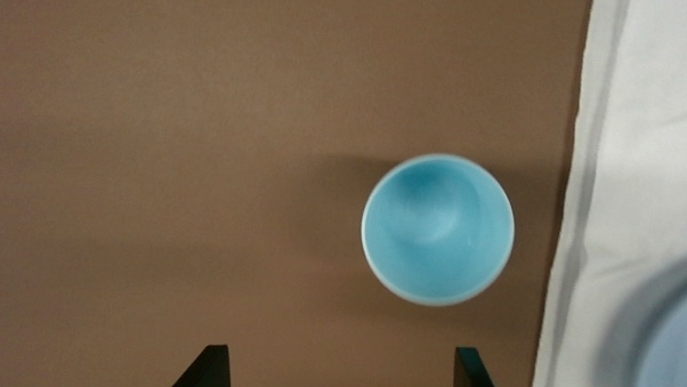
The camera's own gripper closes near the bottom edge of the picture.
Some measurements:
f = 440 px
The TCP, moving up or down in the tool frame to center on the cup at (437,228), needs to go 3.8 cm up.
The cup at (437,228) lies to the gripper's right.
The forward offset of the cup at (437,228) from the gripper's fingertips along the tool axis is 14.0 cm.
